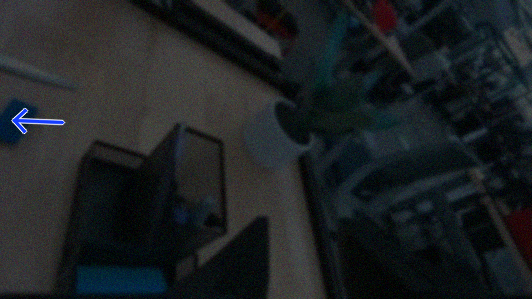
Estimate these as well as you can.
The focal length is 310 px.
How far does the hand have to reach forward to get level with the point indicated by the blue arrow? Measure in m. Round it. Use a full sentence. The forward distance from the fingertips along the tool axis to the point indicated by the blue arrow is 0.18 m.
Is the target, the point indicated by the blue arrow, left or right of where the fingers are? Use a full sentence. To center on the point indicated by the blue arrow, the arm must translate left.
